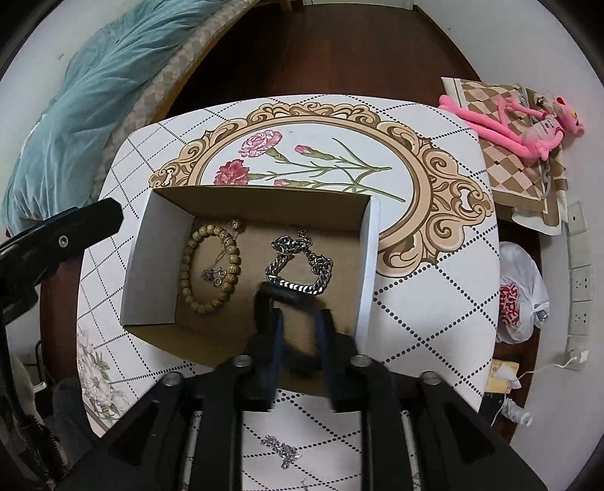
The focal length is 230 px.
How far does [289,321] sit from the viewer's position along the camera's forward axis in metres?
0.19

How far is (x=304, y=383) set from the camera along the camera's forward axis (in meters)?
0.13

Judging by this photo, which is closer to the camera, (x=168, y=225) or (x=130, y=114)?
(x=168, y=225)

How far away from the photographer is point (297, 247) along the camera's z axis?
20.0 cm

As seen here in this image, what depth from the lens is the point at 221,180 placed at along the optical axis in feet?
0.77

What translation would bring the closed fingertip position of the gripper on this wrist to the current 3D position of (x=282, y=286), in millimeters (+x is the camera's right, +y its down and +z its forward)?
(-16, -12, 64)

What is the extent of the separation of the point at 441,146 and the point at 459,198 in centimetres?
6.3

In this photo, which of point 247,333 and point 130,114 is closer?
point 247,333

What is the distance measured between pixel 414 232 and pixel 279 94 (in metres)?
0.95

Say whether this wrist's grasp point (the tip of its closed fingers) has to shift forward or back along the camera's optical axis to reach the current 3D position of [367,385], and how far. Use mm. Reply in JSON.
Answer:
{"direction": "back", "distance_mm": 60}

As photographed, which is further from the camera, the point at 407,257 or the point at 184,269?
the point at 184,269

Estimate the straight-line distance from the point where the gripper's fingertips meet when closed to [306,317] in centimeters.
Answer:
6.1

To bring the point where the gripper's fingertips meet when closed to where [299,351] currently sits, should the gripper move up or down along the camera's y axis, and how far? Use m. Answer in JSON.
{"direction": "down", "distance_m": 0.039}

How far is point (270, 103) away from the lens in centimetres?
24.5

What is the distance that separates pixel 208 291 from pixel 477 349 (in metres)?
0.26

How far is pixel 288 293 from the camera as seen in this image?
17.8 centimetres

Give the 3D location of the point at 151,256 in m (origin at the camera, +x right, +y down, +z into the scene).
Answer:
(-0.131, -0.001, 0.176)

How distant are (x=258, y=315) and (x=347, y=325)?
0.242 ft

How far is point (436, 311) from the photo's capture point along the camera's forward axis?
17.1 centimetres

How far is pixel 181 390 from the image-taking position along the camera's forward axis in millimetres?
62

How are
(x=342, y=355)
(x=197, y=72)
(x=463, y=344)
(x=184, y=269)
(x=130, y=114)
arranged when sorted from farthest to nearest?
1. (x=197, y=72)
2. (x=130, y=114)
3. (x=184, y=269)
4. (x=463, y=344)
5. (x=342, y=355)

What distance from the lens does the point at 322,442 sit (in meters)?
0.16

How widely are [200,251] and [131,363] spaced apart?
180 millimetres

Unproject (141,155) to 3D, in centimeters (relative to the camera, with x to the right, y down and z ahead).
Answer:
(-25.0, -15.9, 27.7)

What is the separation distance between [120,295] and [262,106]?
303 millimetres

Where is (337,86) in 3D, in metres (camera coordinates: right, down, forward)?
(0.155, -0.721, 0.783)

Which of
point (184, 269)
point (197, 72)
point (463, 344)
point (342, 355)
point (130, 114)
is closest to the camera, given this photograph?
point (342, 355)
